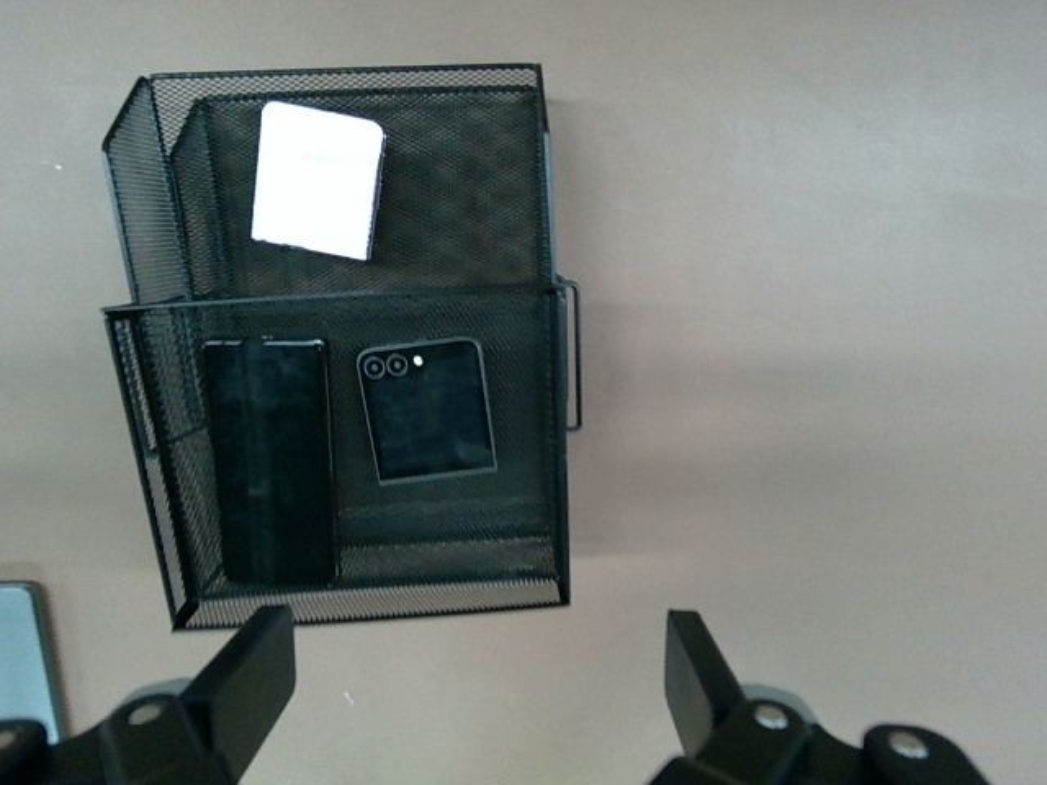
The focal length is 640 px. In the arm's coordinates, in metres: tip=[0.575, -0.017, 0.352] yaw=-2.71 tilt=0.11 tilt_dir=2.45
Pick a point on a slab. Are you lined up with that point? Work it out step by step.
Slab: at (267, 463)
Where the gripper would land: (489, 379)
Gap right in the image: about -0.156 m
Gap up in the image: about -0.045 m
Image right, in the arm's axes = (cos(yaw), sin(yaw)) = (cos(-2.71), sin(-2.71)) = (-0.908, -0.418)
Image up, in the arm's axes = (-sin(yaw), cos(yaw)) = (0.418, -0.908)
Move = gap right * image right + gap up * image up = -0.156 * (-0.908, -0.418) + (-0.045) * (0.418, -0.908) = (0.123, 0.106) m
Target = tip + move = (0.575, -0.017) + (0.123, 0.106) = (0.698, 0.089) m
Length of the move = sqrt(0.123^2 + 0.106^2) = 0.162 m
Lined up (within 0.02 m)? 0.162 >= 0.02, so no
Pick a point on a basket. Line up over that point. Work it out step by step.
Basket: at (328, 74)
Where the gripper would land: (489, 379)
Gap right in the image: about -0.100 m
Gap up in the image: about 0.211 m
Image right, in the arm's axes = (cos(yaw), sin(yaw)) = (cos(-2.71), sin(-2.71)) = (-0.908, -0.418)
Image up, in the arm's axes = (-sin(yaw), cos(yaw)) = (0.418, -0.908)
Move = gap right * image right + gap up * image up = -0.100 * (-0.908, -0.418) + 0.211 * (0.418, -0.908) = (0.179, -0.150) m
Target = tip + move = (0.575, -0.017) + (0.179, -0.150) = (0.754, -0.167) m
Length of the move = sqrt(0.179^2 + (-0.150)^2) = 0.234 m
Lined up already (within 0.02 m)? 0.234 >= 0.02, so no
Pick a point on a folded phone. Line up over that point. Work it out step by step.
Folded phone: at (426, 411)
Where the gripper would land: (489, 379)
Gap right in the image: about -0.051 m
Gap up in the image: about -0.024 m
Image right, in the arm's axes = (cos(yaw), sin(yaw)) = (cos(-2.71), sin(-2.71)) = (-0.908, -0.418)
Image up, in the arm's axes = (-sin(yaw), cos(yaw)) = (0.418, -0.908)
Move = gap right * image right + gap up * image up = -0.051 * (-0.908, -0.418) + (-0.024) * (0.418, -0.908) = (0.036, 0.043) m
Target = tip + move = (0.575, -0.017) + (0.036, 0.043) = (0.611, 0.026) m
Length of the move = sqrt(0.036^2 + 0.043^2) = 0.056 m
Lined up already (within 0.02 m)? 0.056 >= 0.02, so no
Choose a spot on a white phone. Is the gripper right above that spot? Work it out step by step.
White phone: at (321, 156)
Where the gripper would land: (489, 379)
Gap right in the image: about -0.113 m
Gap up in the image: about 0.164 m
Image right, in the arm's axes = (cos(yaw), sin(yaw)) = (cos(-2.71), sin(-2.71)) = (-0.908, -0.418)
Image up, in the arm's axes = (-sin(yaw), cos(yaw)) = (0.418, -0.908)
Move = gap right * image right + gap up * image up = -0.113 * (-0.908, -0.418) + 0.164 * (0.418, -0.908) = (0.171, -0.102) m
Target = tip + move = (0.575, -0.017) + (0.171, -0.102) = (0.746, -0.119) m
Length of the move = sqrt(0.171^2 + (-0.102)^2) = 0.199 m
Lined up (within 0.02 m)? 0.199 >= 0.02, so no
